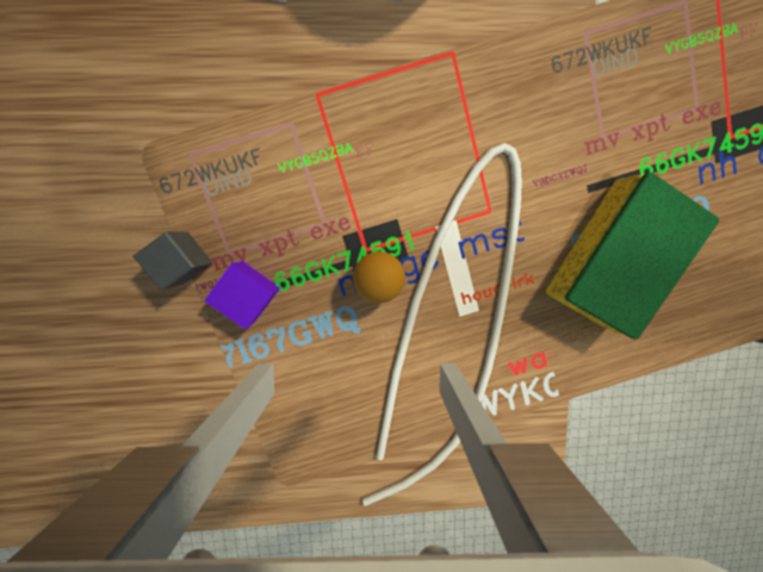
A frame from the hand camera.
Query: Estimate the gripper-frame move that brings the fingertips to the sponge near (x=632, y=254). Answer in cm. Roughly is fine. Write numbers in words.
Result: right by twenty centimetres, up by five centimetres and forward by nine centimetres
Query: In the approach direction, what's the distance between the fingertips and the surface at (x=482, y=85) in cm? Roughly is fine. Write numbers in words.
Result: eleven centimetres
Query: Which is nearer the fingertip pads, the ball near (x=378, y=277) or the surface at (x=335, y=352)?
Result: the ball near (x=378, y=277)
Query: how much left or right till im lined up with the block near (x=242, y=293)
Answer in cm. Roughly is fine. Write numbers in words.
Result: left by nine centimetres
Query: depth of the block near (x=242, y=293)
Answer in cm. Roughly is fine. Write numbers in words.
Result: twenty-three centimetres
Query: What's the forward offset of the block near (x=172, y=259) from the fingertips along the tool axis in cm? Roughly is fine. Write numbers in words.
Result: eight centimetres
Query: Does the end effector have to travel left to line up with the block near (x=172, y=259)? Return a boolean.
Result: true
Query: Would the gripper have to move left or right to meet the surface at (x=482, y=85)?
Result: right
